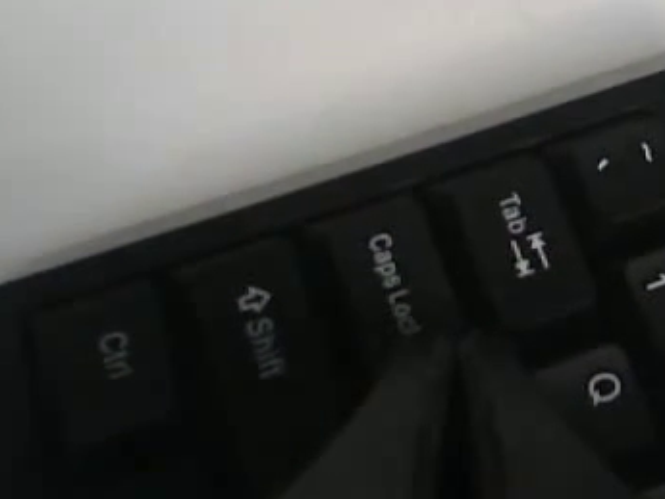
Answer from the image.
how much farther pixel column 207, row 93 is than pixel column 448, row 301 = 3 cm
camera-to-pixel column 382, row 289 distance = 13 cm
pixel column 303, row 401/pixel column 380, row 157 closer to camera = pixel column 303, row 401
